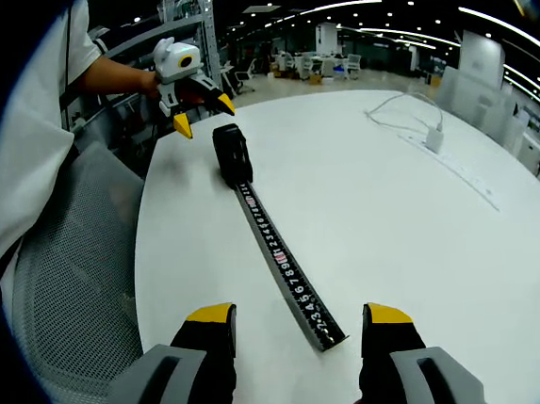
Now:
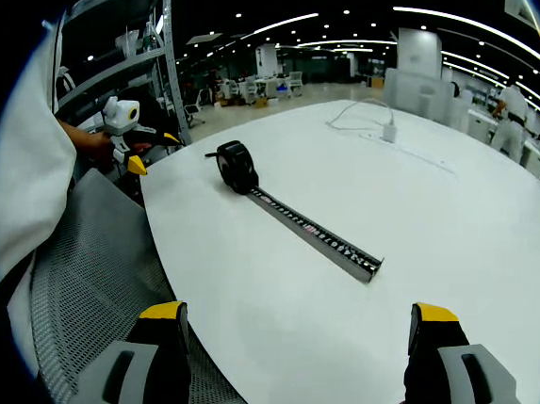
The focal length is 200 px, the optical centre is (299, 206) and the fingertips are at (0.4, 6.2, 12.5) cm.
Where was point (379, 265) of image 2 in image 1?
[343, 338]
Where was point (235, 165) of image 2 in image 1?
[226, 153]
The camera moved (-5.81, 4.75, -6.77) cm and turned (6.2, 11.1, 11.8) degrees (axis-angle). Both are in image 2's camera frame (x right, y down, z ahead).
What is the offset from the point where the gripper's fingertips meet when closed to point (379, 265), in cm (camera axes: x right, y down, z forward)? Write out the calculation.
In image 1: (343, 338)
Lens distortion: too large to triangulate
Depth ≈ 20.4 cm
Right of the camera ≈ 8.9 cm
Down from the camera ≈ 6.7 cm
Offset = (right, down, depth) - fingertips = (8.9, 6.7, 20.4) - (0.4, 6.2, 12.5) = (8.5, 0.5, 7.9) cm
Would closing now pinch that exact spot? no
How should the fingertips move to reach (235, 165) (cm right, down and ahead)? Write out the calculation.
In image 1: (226, 153)
Lens distortion: small
Corrected for the turn = (226, 153) rotated by (-6.2, -11.1, -11.8) degrees = (172, 193)
Shift in x = 172 - 235 = -63 px
Pixels from centre = 172 - 299 = -127 px
Depth = (focal length · move right - pixels from centre · move ahead) / shift = (200 · (-5.81) - (-127) · (-6.77)) / (-63) = (-1162 - 859.79) / (-63) = -2021.79 / (-63) = 32.1 cm
Right of the camera ≈ -10.9 cm
Down from the camera ≈ -6.9 cm
Offset = (right, down, depth) - fingertips = (-10.9, -6.9, 32.1) - (0.4, 6.2, 12.5) = (-11.3, -13.1, 19.6) cm
Would closing now pinch that exact spot? no
